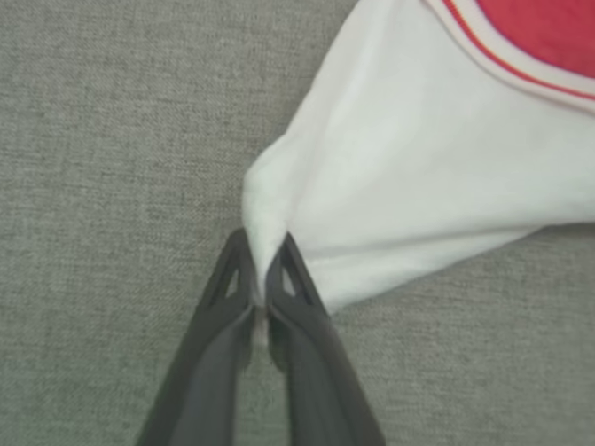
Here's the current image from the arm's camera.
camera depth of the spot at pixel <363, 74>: 0.13 meters
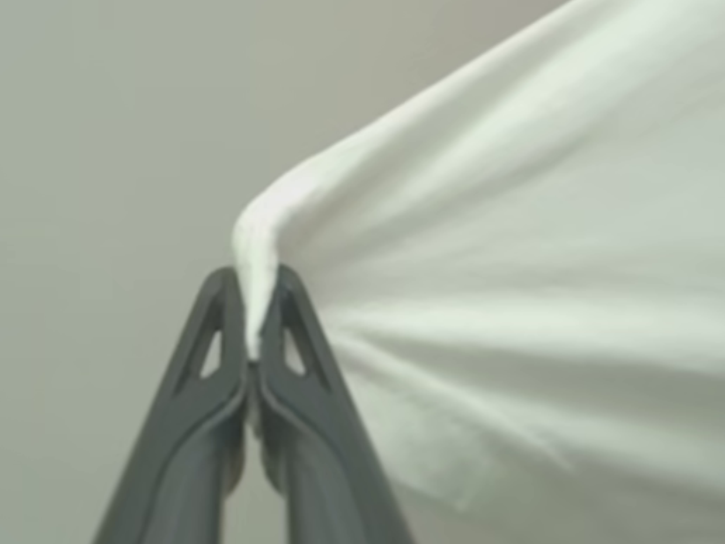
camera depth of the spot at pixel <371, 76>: 0.28 meters
